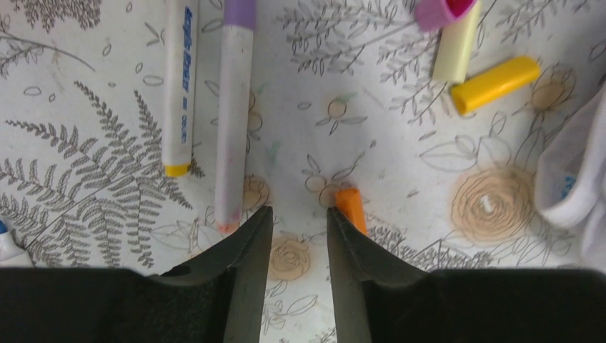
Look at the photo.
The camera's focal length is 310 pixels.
Suppose the image is cut down the middle and the two halves trade places. Would the pink cap located at <434, 14> then sit in the right-hand half? Answer in JSON.
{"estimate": "no"}
Compared with the spot now at the image centre, does the pink cap located at <434, 14> slip out of the picture later or earlier when the camera turns right? Answer in JSON.
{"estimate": "later"}
